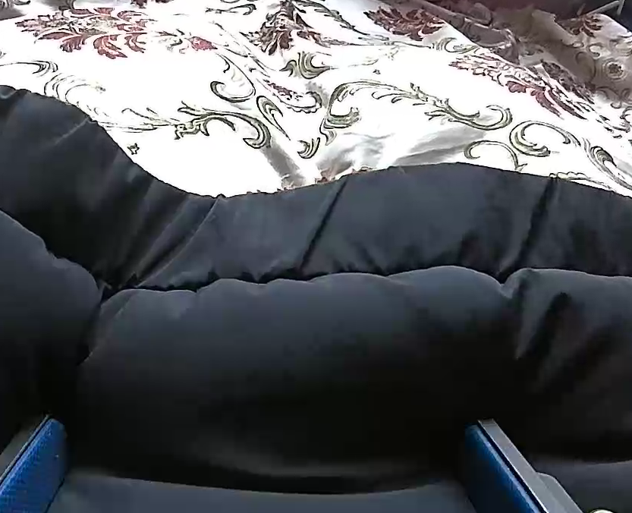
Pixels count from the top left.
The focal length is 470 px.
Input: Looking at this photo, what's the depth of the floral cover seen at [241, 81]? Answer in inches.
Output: 14.4 inches
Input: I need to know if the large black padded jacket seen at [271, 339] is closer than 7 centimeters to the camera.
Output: no
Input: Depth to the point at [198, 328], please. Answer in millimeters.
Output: 103 millimeters
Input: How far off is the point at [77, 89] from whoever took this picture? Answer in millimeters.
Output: 266 millimeters
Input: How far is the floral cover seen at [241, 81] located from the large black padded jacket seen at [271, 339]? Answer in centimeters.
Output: 31.5 centimeters
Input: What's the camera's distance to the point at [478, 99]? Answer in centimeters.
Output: 37.9 centimeters
